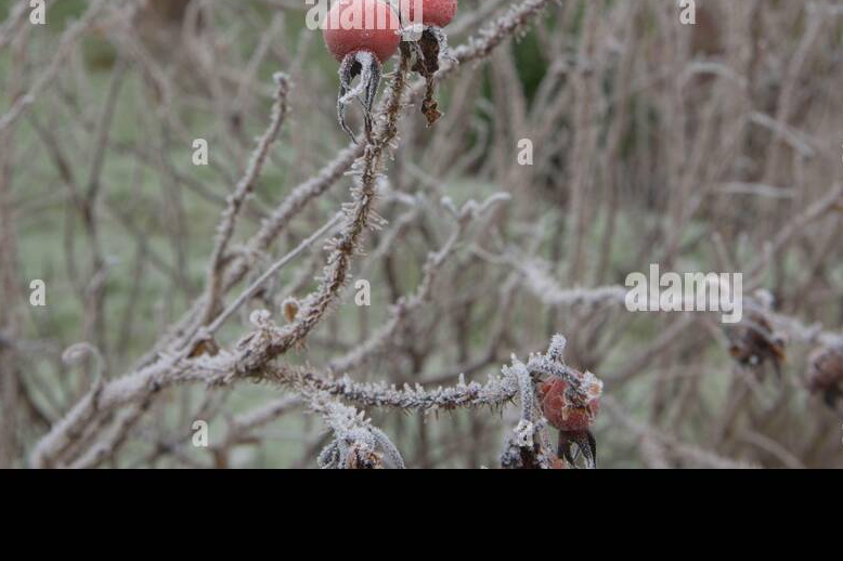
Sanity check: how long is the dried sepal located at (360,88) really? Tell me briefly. Around 22 millimeters, longest side.
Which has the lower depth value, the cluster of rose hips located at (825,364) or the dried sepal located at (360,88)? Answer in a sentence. The dried sepal sits closer.
